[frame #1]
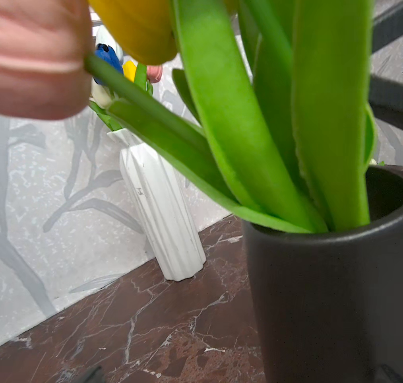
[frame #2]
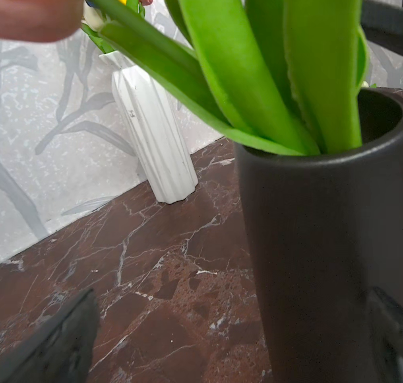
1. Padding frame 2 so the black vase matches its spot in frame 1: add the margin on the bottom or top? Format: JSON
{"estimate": "top"}
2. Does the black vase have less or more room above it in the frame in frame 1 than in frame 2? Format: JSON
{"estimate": "more"}
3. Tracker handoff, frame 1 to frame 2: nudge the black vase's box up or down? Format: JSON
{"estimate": "up"}
